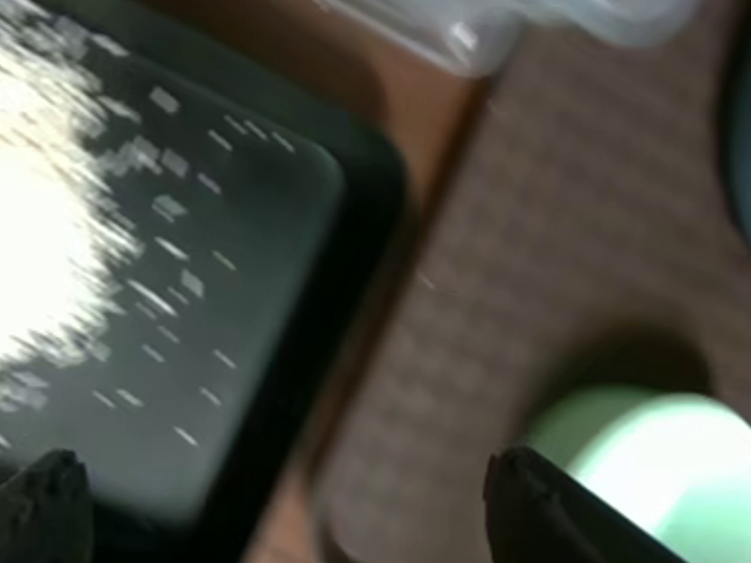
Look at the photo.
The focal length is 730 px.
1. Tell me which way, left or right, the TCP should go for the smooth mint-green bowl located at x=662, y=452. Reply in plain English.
To grasp the smooth mint-green bowl located at x=662, y=452, the jaws have to slide right.
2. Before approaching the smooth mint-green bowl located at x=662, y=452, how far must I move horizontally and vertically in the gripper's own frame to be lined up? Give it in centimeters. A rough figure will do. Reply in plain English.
In gripper coordinates, pointing the fingers straight at the smooth mint-green bowl located at x=662, y=452 calls for a shift of 18 cm to the right and 17 cm down.
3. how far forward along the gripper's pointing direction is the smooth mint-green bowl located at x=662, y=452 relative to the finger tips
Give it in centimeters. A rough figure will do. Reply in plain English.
For the fingertips to be even with the smooth mint-green bowl located at x=662, y=452, the arm must advance 19 cm.
